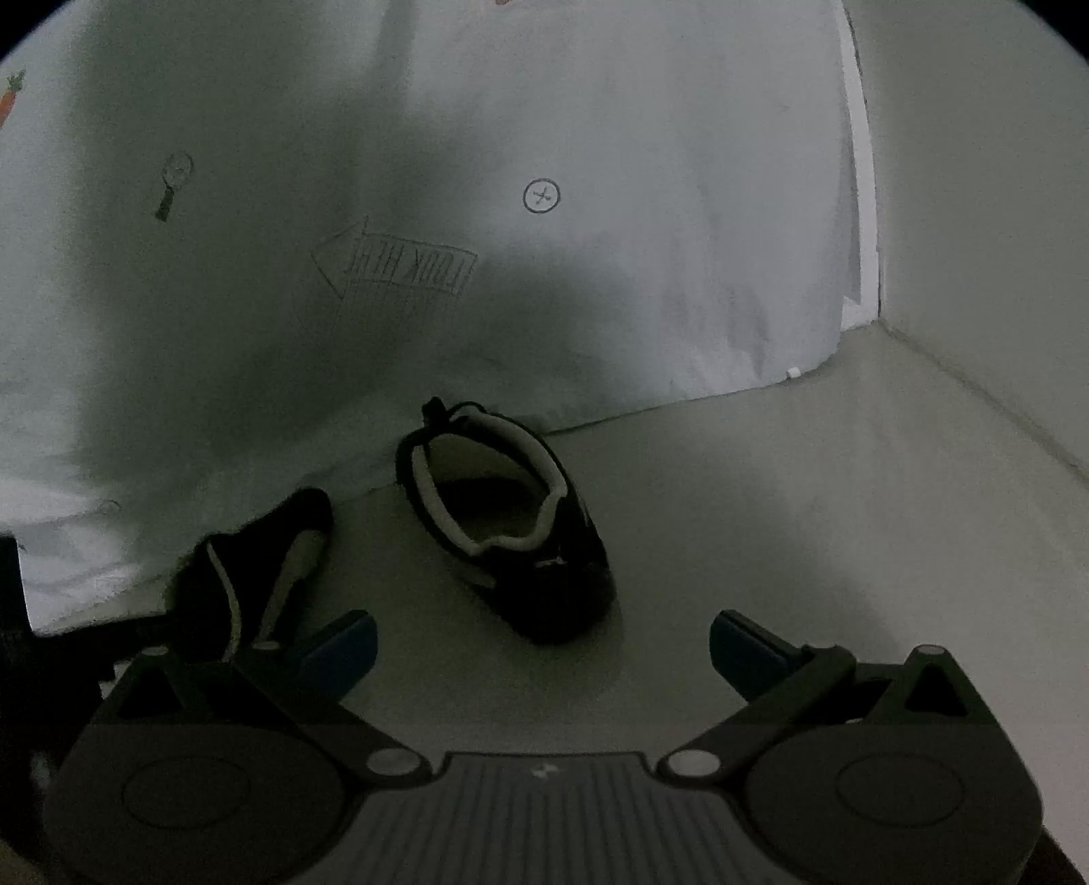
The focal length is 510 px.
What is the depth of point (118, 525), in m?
0.393
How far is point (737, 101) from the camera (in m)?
0.279
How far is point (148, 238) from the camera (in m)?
0.257
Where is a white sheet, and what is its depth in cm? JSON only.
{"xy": [232, 351], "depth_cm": 33.9}
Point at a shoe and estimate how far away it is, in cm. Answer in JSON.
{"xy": [538, 545], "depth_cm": 22.7}
